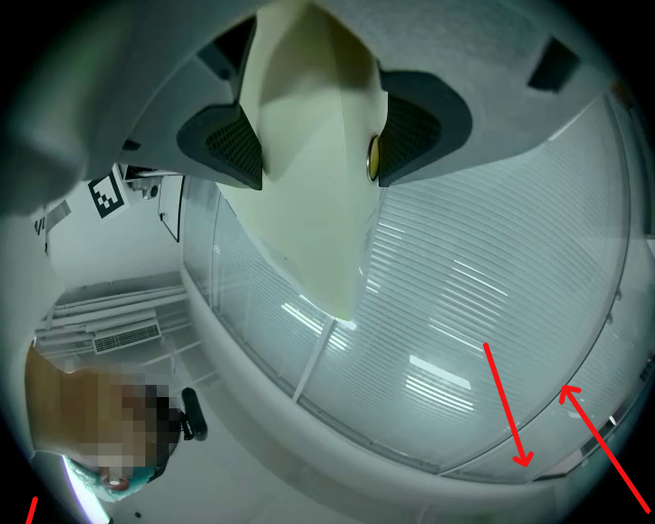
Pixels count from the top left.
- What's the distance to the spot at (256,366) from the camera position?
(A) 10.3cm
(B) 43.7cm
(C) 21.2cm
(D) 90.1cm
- (D)
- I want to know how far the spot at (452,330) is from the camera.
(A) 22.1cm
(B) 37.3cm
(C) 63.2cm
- (B)
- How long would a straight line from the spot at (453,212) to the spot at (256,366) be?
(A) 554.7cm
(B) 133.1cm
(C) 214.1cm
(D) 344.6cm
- (B)
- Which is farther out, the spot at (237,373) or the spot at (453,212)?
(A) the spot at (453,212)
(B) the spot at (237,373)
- (B)
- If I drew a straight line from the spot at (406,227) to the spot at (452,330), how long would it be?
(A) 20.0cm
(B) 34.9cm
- (B)
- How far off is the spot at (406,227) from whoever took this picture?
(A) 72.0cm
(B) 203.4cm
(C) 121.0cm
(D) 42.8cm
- (D)
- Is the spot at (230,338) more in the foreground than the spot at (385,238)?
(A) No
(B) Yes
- (A)
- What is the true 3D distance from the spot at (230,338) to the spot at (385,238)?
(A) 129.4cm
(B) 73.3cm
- (A)
